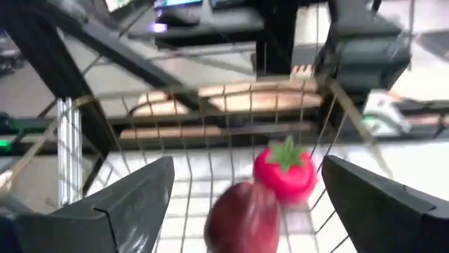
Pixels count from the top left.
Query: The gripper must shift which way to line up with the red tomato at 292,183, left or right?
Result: right
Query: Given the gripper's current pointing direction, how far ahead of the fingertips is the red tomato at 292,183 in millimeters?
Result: 97
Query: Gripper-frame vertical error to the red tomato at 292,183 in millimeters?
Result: down 77
